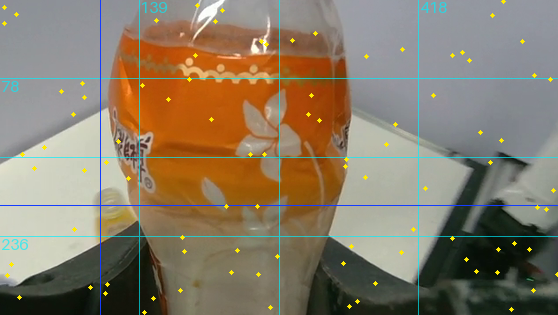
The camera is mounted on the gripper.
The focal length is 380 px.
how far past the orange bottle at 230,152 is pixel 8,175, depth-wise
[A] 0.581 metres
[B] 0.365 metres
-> A
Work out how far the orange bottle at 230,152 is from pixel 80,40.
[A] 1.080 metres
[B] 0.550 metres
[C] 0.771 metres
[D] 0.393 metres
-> C
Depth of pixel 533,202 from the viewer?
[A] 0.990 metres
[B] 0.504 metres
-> B
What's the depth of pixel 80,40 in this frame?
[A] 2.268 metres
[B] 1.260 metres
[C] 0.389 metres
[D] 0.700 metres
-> D
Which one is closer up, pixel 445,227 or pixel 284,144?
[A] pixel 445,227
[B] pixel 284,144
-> B
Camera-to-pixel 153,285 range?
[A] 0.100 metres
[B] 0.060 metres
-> A
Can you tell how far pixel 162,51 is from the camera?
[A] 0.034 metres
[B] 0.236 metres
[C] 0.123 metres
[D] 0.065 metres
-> D
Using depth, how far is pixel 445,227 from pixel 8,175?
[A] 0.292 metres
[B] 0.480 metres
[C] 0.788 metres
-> C
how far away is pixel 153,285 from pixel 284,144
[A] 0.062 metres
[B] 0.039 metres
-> A
